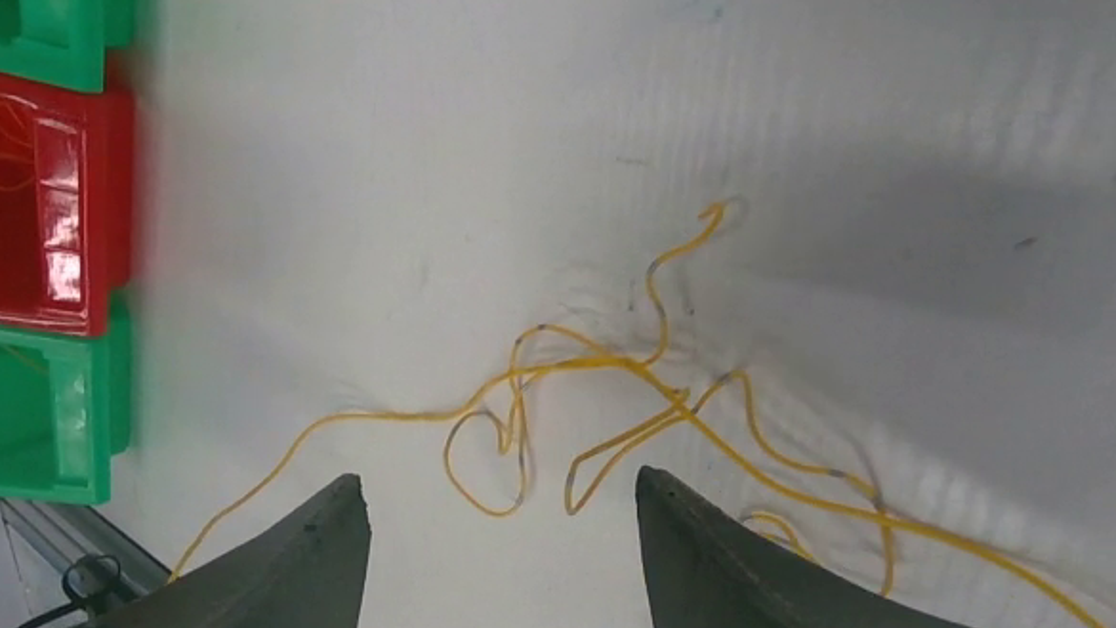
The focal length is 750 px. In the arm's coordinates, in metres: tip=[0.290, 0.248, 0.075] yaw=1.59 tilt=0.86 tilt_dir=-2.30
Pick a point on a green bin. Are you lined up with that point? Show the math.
Green bin: pixel (31, 2)
Where the gripper would land if lowered straight down: (663, 401)
Error right in the picture ~ -0.239 m
Error up in the picture ~ 0.114 m
Picture right, in the arm's axes = (cos(yaw), sin(yaw)) = (cos(1.59), sin(1.59)) = (-0.019, 1.000)
Picture up, in the arm's axes = (-sin(yaw), cos(yaw)) = (-1.000, -0.019)
Move = error right * picture right + error up * picture up = -0.239 * (-0.019, 1.000) + 0.114 * (-1.000, -0.019) = (-0.109, -0.241) m
New position = tip + move = (0.290, 0.248) + (-0.109, -0.241) = (0.181, 0.007) m
Distance to move = sqrt((-0.109)**2 + (-0.241)**2) = 0.265 m
Lined up (within 0.02 m)? 0.265 >= 0.02, so no
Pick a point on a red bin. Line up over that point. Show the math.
Red bin: pixel (14, 167)
Where the gripper would land if lowered straight down: (663, 401)
Error right in the picture ~ -0.397 m
Error up in the picture ~ 0.052 m
Picture right, in the arm's axes = (cos(yaw), sin(yaw)) = (cos(1.59), sin(1.59)) = (-0.019, 1.000)
Picture up, in the arm's axes = (-sin(yaw), cos(yaw)) = (-1.000, -0.019)
Move = error right * picture right + error up * picture up = -0.397 * (-0.019, 1.000) + 0.052 * (-1.000, -0.019) = (-0.044, -0.398) m
New position = tip + move = (0.290, 0.248) + (-0.044, -0.398) = (0.246, -0.150) m
Distance to move = sqrt((-0.044)**2 + (-0.398)**2) = 0.400 m
Lined up to begin with (within 0.02 m)? 0.400 >= 0.02, so no
